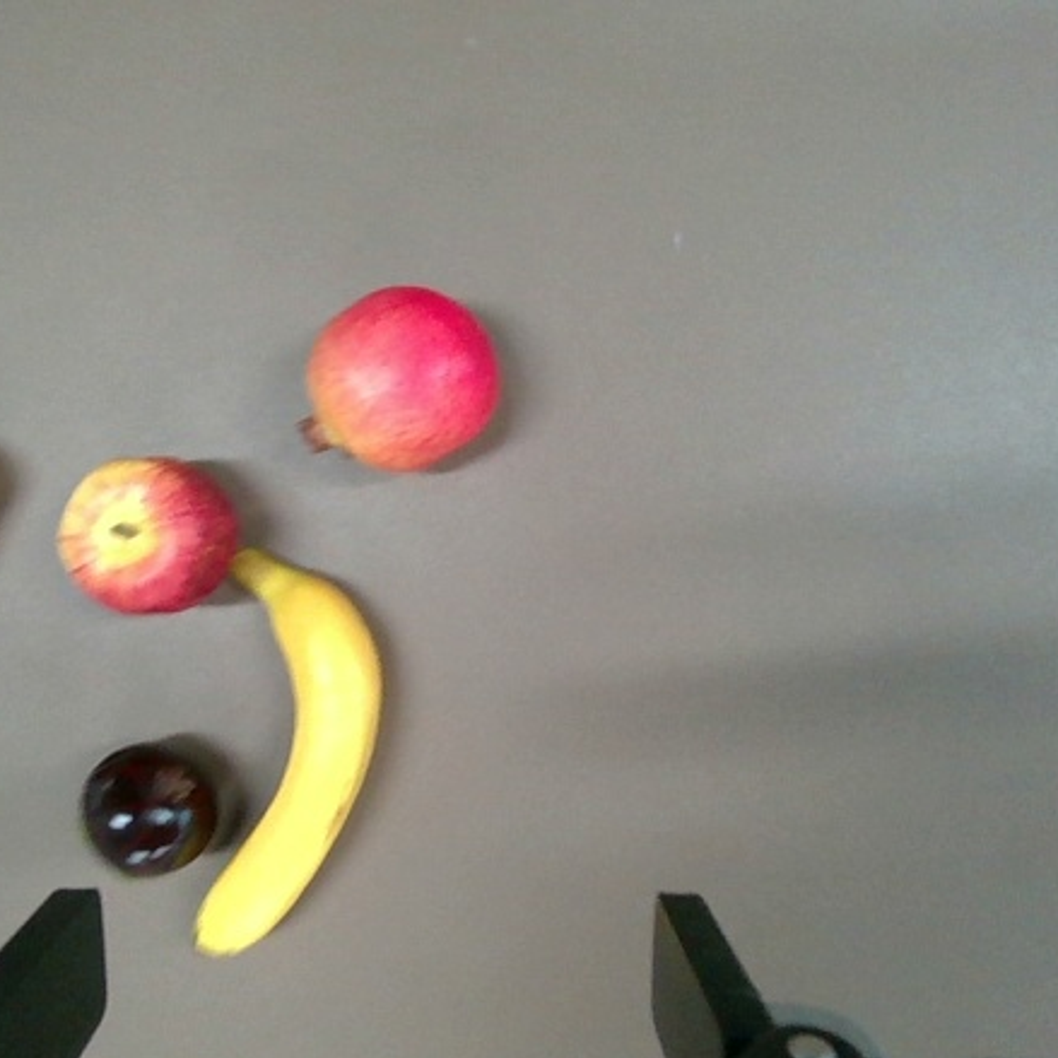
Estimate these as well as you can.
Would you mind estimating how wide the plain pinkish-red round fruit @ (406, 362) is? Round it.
approximately 0.08 m
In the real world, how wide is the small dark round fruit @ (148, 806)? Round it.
approximately 0.05 m
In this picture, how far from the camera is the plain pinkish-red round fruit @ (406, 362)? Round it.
approximately 0.36 m
